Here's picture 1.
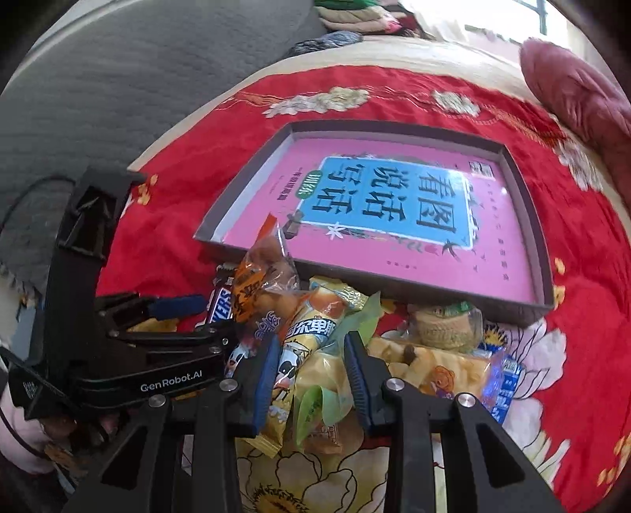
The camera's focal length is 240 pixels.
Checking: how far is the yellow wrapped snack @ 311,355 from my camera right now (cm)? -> 11.5 cm
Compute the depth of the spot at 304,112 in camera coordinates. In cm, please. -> 36.1 cm
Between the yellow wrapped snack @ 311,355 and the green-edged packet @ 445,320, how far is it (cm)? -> 7.7 cm
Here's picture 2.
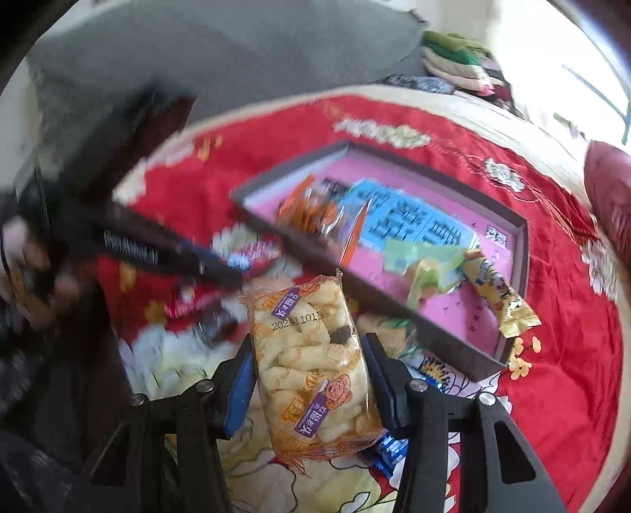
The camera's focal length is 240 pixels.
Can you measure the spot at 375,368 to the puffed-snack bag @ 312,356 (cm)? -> 2.6 cm
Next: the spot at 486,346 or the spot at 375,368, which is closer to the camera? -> the spot at 375,368
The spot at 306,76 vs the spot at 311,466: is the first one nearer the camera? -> no
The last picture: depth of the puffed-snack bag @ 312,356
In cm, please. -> 9.4 cm
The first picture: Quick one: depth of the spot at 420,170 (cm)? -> 23.2 cm
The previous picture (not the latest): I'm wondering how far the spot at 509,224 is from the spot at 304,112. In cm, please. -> 36.9 cm
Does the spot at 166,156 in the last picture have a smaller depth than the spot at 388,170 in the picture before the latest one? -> no
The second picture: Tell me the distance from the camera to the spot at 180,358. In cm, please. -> 15.8 cm
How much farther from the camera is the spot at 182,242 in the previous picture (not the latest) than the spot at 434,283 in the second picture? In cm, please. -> 7.4 cm
